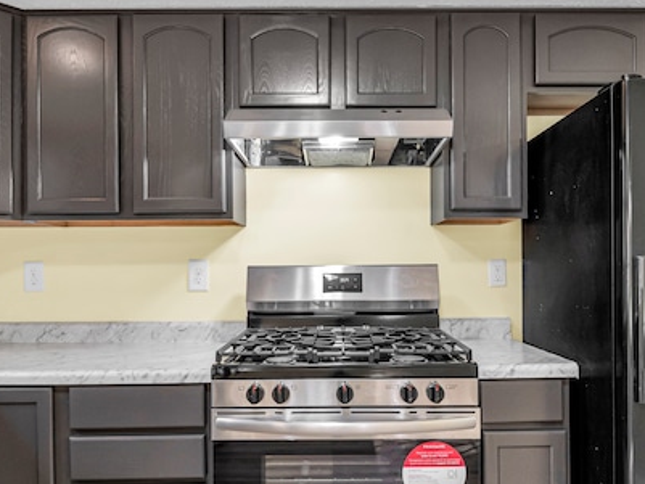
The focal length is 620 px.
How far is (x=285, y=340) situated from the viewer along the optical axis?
2.30 metres

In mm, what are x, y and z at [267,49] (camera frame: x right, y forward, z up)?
(-204, 2391, 721)

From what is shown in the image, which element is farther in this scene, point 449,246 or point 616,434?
point 449,246

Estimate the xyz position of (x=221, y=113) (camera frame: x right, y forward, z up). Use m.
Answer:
(-0.38, 2.37, 0.48)

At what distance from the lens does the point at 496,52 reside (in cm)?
237

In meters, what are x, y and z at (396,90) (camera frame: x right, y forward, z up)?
(0.28, 2.38, 0.57)

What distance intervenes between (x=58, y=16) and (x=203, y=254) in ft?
3.44

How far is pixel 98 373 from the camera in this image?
196 cm

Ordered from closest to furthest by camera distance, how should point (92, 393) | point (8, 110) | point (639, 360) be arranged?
point (639, 360)
point (92, 393)
point (8, 110)

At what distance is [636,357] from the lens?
164 cm

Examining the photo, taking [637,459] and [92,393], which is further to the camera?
[92,393]

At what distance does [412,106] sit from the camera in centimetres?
237

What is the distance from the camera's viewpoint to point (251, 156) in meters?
2.45

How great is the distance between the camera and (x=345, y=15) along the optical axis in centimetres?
240

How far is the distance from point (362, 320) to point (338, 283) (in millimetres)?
185

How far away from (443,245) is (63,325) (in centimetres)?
165

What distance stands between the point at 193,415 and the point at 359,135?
1068 millimetres

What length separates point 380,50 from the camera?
2.38 metres

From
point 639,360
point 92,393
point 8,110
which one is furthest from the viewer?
point 8,110

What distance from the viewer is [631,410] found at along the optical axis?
1641 mm

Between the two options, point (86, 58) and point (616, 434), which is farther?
point (86, 58)

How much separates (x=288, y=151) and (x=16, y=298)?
4.38 ft

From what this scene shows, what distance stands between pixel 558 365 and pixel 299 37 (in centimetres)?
150
